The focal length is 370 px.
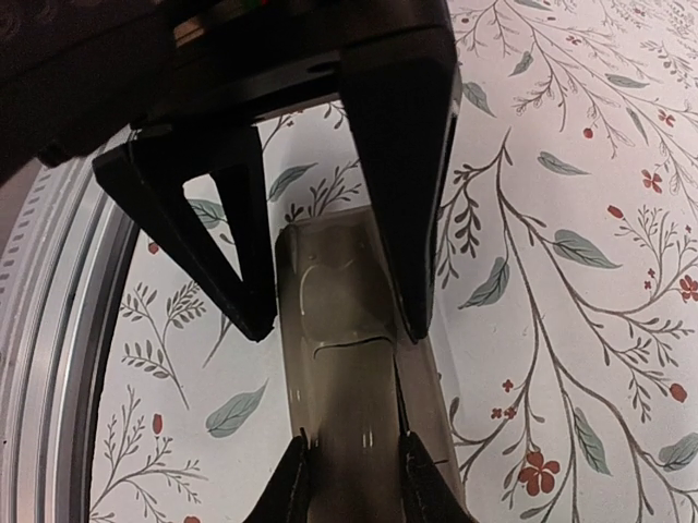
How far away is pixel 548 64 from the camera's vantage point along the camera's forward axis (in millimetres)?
187

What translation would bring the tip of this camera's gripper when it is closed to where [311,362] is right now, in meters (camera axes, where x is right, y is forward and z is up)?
(-0.013, 0.011, 0.023)

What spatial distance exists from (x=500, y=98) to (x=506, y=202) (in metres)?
0.07

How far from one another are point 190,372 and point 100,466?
0.225 feet

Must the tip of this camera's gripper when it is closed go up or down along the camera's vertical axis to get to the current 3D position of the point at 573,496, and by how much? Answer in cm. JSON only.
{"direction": "down", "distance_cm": 2.9}

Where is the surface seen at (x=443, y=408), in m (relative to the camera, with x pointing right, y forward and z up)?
(0.029, 0.107, -0.046)

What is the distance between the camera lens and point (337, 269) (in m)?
0.12

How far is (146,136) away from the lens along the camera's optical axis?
86 millimetres

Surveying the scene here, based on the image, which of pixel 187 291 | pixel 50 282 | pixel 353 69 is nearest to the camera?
pixel 353 69

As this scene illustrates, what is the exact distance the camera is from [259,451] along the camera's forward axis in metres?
0.12

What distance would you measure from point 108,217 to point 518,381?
227 mm

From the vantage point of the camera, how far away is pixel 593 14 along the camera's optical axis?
213 mm

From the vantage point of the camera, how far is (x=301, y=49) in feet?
0.20

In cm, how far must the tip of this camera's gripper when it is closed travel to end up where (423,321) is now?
4.0

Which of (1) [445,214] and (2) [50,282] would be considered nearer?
(1) [445,214]

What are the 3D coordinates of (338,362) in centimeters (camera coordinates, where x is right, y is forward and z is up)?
(-0.3, 10.1, -2.9)

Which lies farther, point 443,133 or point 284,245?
point 284,245

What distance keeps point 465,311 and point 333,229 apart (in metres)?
0.06

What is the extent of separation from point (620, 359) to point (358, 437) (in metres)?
0.10

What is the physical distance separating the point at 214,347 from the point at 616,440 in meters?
0.16

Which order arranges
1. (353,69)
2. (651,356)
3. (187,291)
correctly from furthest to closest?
(187,291)
(651,356)
(353,69)

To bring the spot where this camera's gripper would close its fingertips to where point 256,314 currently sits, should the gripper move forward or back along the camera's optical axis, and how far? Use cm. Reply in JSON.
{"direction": "forward", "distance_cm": 3.0}

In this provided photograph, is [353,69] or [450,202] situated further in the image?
[450,202]

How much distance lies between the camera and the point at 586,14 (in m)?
0.21

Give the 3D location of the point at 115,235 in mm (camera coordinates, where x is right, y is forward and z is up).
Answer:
(-136, 186, 13)

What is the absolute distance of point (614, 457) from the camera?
3.76 inches

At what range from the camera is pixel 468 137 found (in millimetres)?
168
